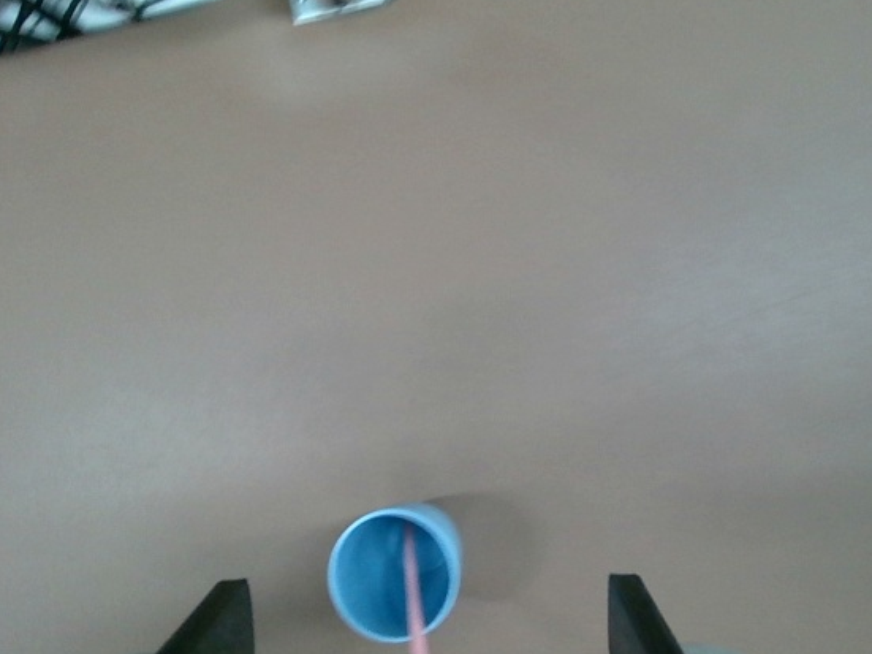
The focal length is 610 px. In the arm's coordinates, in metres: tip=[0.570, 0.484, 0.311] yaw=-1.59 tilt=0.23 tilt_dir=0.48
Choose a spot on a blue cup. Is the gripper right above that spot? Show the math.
Blue cup: at (364, 567)
Going straight down, the gripper lands at: (501, 479)
Error right in the picture: about -0.092 m
Error up in the picture: about -0.056 m
Picture right, in the arm's axes = (cos(yaw), sin(yaw)) = (cos(-1.59), sin(-1.59)) = (-0.019, -1.000)
Picture up, in the arm's axes = (-sin(yaw), cos(yaw)) = (1.000, -0.019)
Move = error right * picture right + error up * picture up = -0.092 * (-0.019, -1.000) + (-0.056) * (1.000, -0.019) = (-0.054, 0.093) m
New position = tip + move = (0.570, 0.484) + (-0.054, 0.093) = (0.516, 0.577) m
Length of the move = sqrt((-0.054)^2 + 0.093^2) = 0.108 m
Lined up (within 0.02 m)? 0.108 >= 0.02, so no
